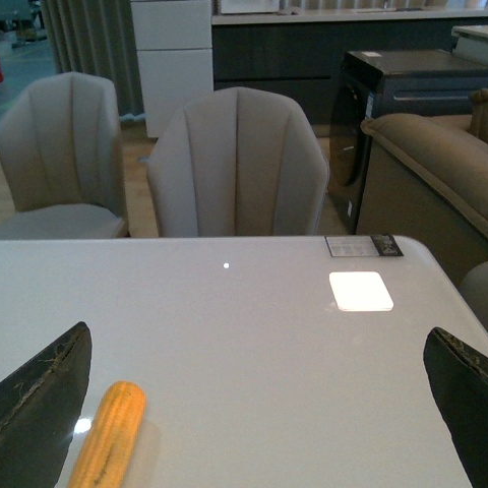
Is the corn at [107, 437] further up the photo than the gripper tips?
no
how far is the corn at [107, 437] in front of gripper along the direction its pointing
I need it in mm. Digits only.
176
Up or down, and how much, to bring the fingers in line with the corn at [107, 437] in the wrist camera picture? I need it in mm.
293 down
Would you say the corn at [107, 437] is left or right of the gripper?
left
